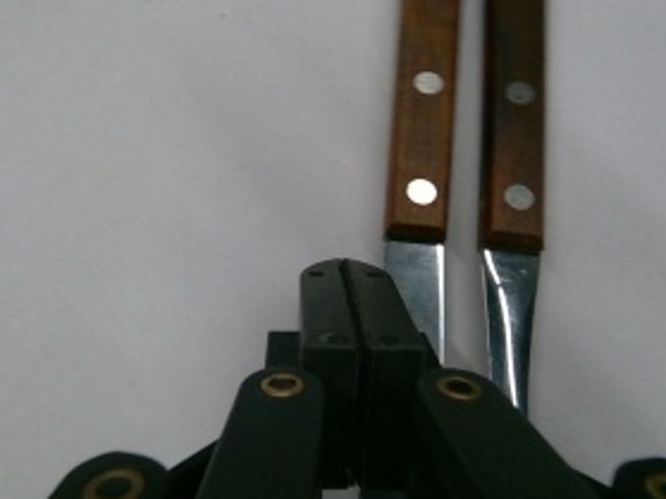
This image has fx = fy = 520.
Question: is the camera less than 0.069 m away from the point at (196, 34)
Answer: No.

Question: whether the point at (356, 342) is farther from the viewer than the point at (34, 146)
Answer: No.

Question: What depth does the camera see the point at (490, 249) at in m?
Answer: Approx. 0.115 m.

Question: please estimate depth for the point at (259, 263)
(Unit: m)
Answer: Approx. 0.117 m.

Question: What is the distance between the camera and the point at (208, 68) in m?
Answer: Approx. 0.135 m.

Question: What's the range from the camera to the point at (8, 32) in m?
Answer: Approx. 0.138 m.

